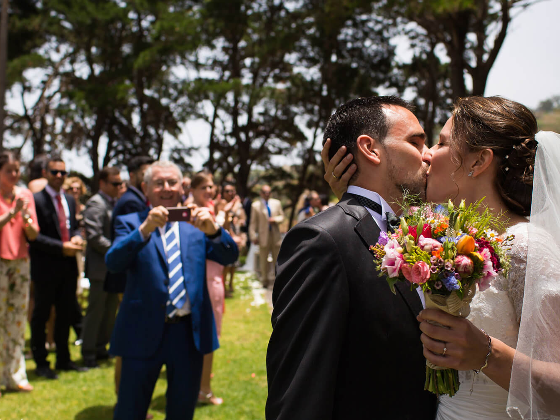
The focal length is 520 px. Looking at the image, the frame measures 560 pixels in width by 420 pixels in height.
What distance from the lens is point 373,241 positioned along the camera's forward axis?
2141 mm

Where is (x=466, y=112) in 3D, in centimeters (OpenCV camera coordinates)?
(77, -40, 216)

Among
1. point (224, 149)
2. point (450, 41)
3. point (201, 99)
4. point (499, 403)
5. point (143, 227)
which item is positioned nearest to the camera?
point (499, 403)

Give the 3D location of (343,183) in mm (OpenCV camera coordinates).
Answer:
(297, -123, 2447)

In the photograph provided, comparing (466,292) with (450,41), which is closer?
(466,292)

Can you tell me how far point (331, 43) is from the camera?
26.5m

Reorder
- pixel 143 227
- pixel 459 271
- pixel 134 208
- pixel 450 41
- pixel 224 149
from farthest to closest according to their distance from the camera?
pixel 224 149 > pixel 450 41 > pixel 134 208 > pixel 143 227 > pixel 459 271

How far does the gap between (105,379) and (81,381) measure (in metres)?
0.30

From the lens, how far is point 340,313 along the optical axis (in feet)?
6.40

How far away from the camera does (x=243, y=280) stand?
51.8 ft

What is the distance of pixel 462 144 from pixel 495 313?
26.9 inches

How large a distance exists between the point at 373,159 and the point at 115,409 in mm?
2639

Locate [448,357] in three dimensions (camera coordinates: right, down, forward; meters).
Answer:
(0.57, 0.50, 1.75)

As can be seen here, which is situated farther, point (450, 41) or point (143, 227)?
point (450, 41)

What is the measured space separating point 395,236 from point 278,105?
83.3 ft

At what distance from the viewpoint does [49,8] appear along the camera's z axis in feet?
82.9

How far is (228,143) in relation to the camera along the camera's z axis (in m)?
28.4

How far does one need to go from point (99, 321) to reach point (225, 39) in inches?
865

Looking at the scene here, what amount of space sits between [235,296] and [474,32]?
8759 mm

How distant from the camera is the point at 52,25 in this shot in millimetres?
24866

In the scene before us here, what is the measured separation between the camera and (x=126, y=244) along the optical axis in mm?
3761

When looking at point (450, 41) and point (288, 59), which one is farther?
point (288, 59)

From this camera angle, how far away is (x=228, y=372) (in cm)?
681
